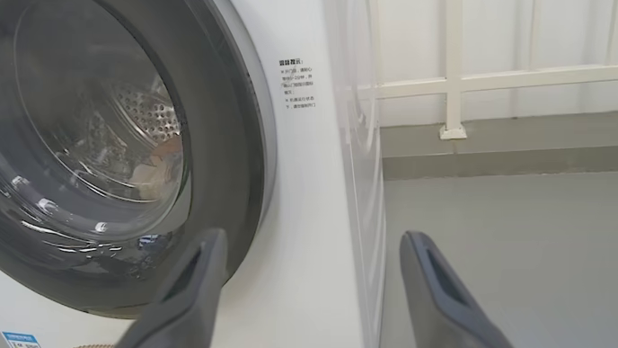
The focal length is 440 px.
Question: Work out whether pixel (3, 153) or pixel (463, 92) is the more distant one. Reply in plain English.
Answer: That would be pixel (463, 92).

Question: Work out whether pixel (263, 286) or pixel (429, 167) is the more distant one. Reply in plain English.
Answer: That would be pixel (429, 167).

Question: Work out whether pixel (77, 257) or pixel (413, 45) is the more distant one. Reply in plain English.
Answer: That would be pixel (413, 45).

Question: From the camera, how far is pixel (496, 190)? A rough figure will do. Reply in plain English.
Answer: About 1036mm from the camera.

